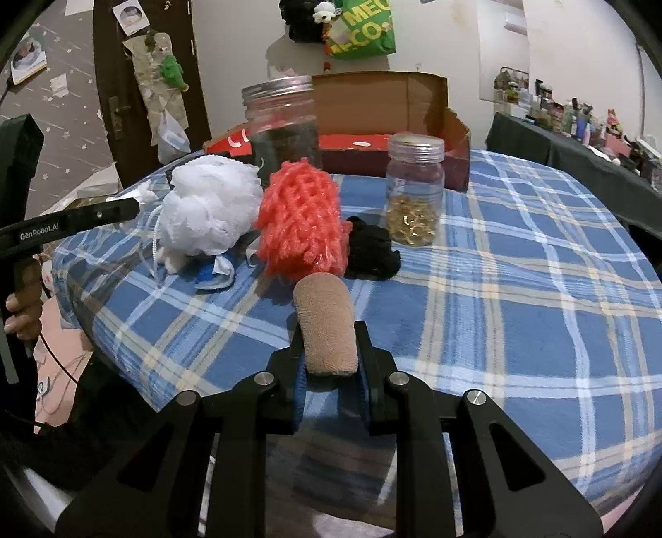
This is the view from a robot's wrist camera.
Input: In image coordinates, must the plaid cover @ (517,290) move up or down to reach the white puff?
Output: up
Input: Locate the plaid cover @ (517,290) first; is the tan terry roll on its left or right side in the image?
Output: left
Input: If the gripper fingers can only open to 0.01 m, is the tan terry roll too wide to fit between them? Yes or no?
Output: yes
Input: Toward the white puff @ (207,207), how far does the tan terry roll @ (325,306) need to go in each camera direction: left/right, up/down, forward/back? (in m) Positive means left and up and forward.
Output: (0.077, 0.054, 0.044)
